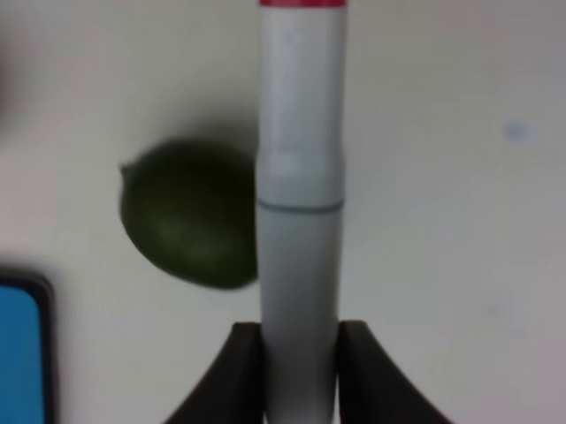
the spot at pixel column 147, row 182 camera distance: 21.8 cm
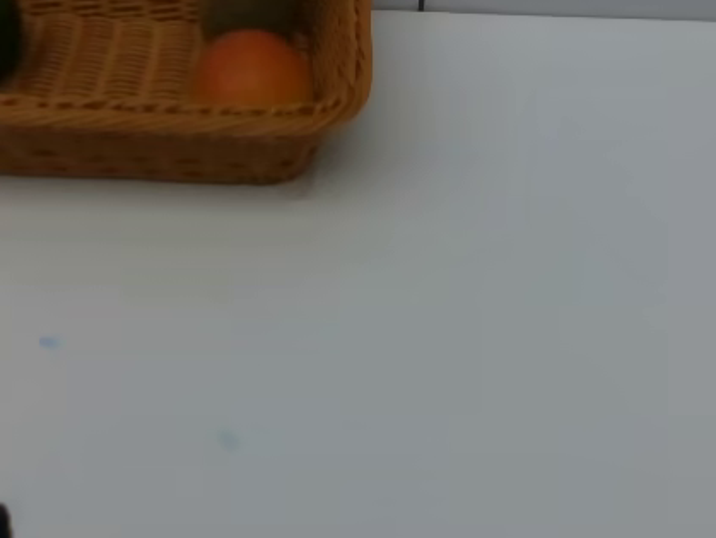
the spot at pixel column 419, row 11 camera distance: 71.0 cm
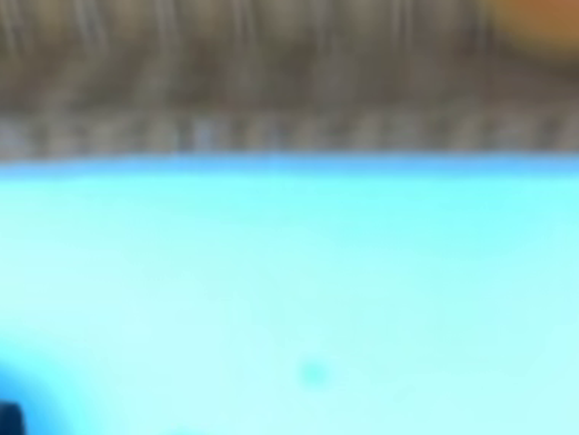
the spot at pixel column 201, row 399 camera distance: 32.3 cm
